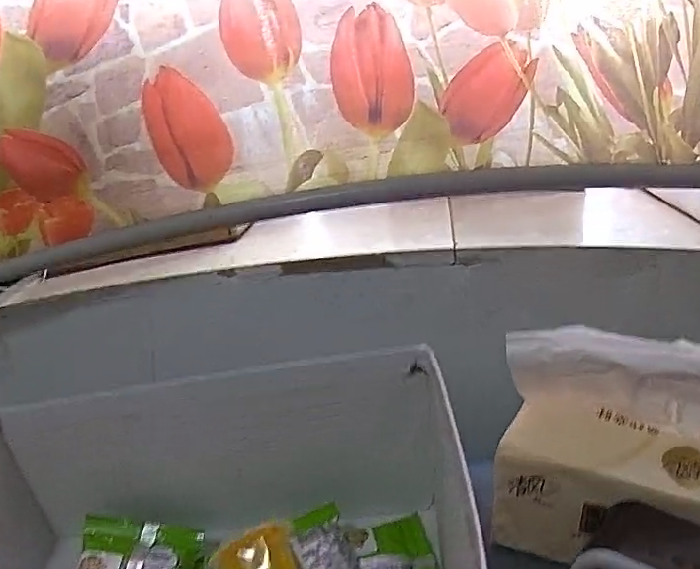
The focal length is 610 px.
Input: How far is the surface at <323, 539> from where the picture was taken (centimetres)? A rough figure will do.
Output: 31 centimetres.
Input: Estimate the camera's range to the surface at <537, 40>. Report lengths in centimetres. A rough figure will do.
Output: 42 centimetres.
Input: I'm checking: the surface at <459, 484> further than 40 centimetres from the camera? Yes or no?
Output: No.
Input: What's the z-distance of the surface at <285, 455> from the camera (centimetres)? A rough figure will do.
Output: 36 centimetres.
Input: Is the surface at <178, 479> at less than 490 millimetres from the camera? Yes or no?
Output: Yes.
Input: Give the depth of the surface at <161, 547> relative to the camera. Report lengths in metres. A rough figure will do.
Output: 0.33 metres.
